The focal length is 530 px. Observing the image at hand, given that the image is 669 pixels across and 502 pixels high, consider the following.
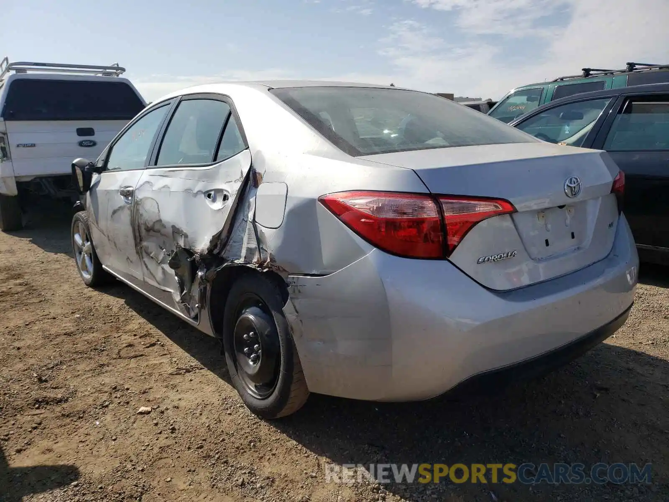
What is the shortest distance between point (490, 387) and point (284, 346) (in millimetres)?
833

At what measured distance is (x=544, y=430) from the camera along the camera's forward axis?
2.42m

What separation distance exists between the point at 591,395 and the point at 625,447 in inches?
16.8

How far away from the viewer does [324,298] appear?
1982mm

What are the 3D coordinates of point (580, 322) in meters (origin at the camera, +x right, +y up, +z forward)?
(0.99, -0.29, 2.13)

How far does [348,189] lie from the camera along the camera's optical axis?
1.95 metres

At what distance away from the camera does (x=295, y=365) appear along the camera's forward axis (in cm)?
223

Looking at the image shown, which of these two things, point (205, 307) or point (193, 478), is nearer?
point (193, 478)

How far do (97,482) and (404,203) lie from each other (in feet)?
5.54

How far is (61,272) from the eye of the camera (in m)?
5.34

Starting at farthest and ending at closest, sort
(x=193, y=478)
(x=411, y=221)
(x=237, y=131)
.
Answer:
(x=237, y=131)
(x=193, y=478)
(x=411, y=221)

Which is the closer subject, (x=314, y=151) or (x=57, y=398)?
(x=314, y=151)

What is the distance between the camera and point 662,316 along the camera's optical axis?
3.58m

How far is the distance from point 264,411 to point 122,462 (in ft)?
2.10

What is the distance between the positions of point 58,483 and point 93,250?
2649 millimetres

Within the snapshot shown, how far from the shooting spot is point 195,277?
9.22 ft

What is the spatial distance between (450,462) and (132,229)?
240 centimetres

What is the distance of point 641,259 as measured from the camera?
4.04m

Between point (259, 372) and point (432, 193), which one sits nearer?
point (432, 193)

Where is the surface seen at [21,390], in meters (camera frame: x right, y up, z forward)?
(-1.73, -0.77, 2.94)

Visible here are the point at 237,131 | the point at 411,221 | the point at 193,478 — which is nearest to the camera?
the point at 411,221

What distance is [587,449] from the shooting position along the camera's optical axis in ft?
7.45

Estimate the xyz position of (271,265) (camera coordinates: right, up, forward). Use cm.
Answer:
(-26, -6, 217)
